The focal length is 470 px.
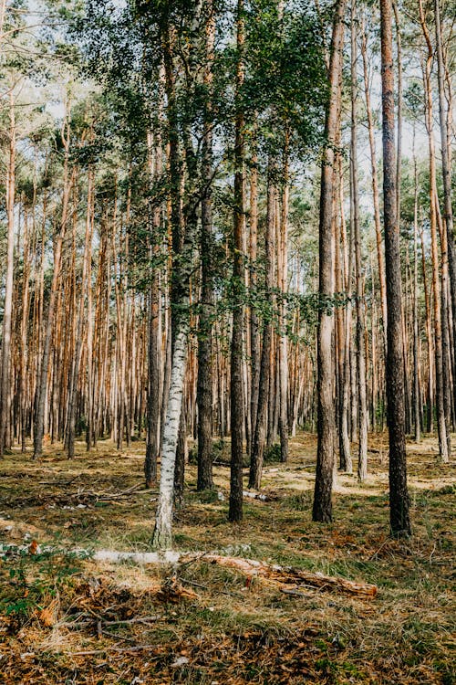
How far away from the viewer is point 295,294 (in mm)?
6945

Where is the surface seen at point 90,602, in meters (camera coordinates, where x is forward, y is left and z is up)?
(4.53, 1.32, -2.49)

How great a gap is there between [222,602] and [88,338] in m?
17.1

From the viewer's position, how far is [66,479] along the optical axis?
39.5 ft

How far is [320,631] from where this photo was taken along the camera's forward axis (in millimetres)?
4117

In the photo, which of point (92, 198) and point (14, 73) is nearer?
point (14, 73)

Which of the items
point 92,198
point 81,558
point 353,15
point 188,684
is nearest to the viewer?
point 188,684

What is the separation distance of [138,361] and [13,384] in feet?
23.0

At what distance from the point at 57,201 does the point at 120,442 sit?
1197 centimetres

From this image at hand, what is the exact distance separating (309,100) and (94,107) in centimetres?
1323

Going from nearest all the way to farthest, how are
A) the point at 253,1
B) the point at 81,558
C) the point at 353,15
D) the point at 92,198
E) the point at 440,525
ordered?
the point at 81,558 → the point at 253,1 → the point at 440,525 → the point at 353,15 → the point at 92,198

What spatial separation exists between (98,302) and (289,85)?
54.9 ft

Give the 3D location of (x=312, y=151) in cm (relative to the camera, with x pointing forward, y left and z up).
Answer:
(766, -137, 310)

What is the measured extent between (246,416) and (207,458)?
8752 mm

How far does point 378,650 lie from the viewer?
3.85 meters

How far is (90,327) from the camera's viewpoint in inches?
803

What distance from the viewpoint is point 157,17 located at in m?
7.06

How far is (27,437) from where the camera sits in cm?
2695

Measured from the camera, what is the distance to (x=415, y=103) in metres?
18.5

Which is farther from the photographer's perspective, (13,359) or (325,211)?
(13,359)

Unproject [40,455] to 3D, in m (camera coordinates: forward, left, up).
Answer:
(17.03, 6.76, -4.06)

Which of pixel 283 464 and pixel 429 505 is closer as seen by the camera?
pixel 429 505

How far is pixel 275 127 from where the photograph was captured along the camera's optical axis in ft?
24.7
